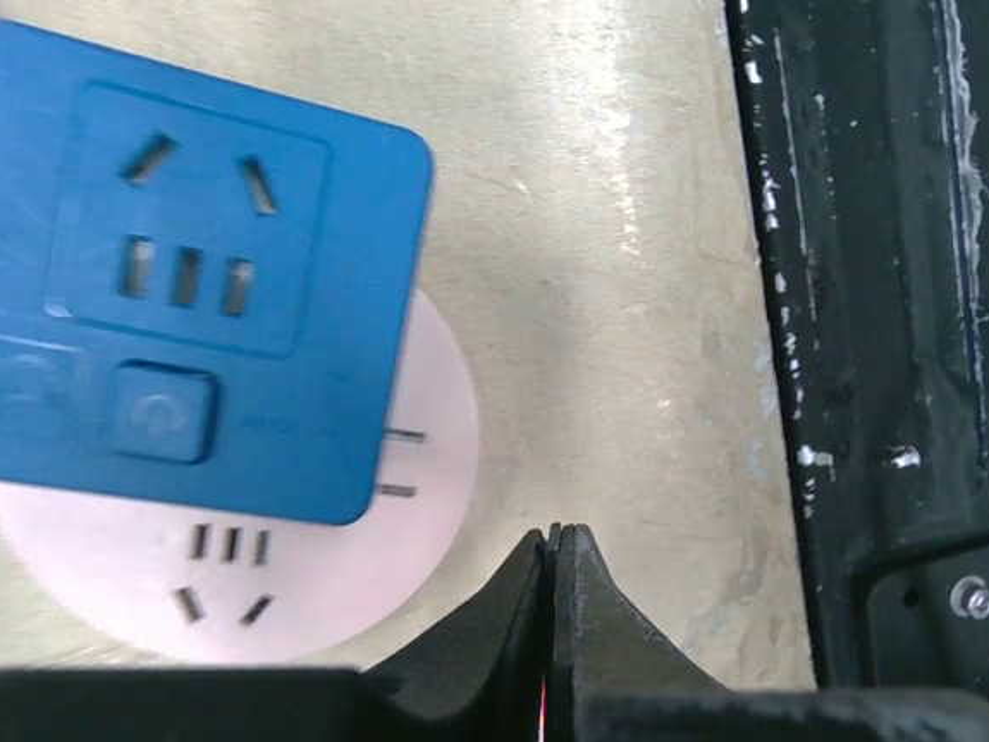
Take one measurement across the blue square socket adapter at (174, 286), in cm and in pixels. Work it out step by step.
True size ≈ 5.7 cm
Edges: (145, 498), (203, 77)
Apparent size = √((203 - 145)² + (498 - 77)²) = 425 px
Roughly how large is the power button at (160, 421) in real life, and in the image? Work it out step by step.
True size ≈ 1.2 cm
Edges: (155, 459), (168, 368)
Apparent size = √((168 - 155)² + (459 - 368)²) = 92 px
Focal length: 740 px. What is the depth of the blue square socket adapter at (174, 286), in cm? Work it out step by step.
Distance = focal length · true size / apparent size = 740 · 5.7 / 425 = 9.9 cm
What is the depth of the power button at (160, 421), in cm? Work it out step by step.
Distance = focal length · true size / apparent size = 740 · 1.2 / 92 = 9.7 cm
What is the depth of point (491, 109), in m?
0.189
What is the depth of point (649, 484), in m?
0.212
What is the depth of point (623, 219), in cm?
20.1
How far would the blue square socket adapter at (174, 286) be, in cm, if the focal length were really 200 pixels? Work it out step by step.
Distance = focal length · true size / apparent size = 200 · 5.7 / 425 = 2.7 cm
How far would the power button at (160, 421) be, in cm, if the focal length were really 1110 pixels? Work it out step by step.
Distance = focal length · true size / apparent size = 1110 · 1.2 / 92 = 14.5 cm
